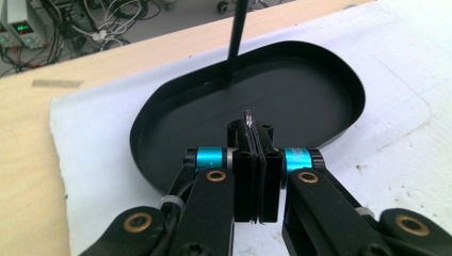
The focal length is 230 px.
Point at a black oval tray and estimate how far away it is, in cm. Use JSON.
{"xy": [295, 84], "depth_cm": 32.9}
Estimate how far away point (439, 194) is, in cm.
26.3
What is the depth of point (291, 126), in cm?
29.4
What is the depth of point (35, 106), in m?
0.30
